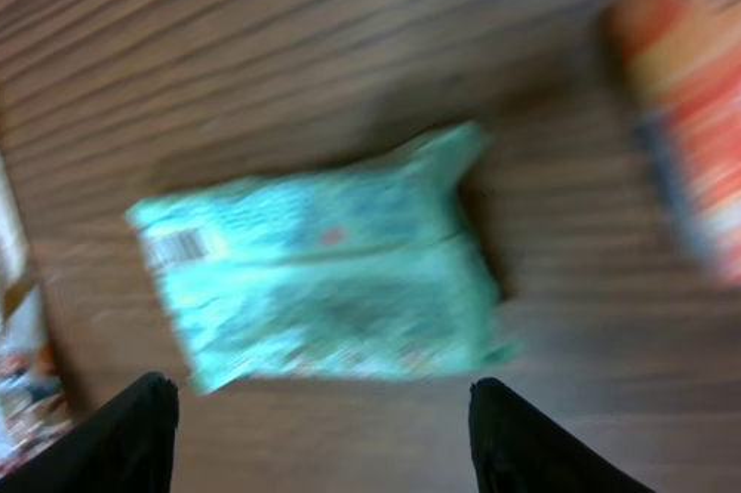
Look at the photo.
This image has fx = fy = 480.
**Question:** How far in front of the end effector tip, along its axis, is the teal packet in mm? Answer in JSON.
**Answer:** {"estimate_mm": 55}

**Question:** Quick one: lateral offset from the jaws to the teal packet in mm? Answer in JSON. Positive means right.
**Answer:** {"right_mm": -3}

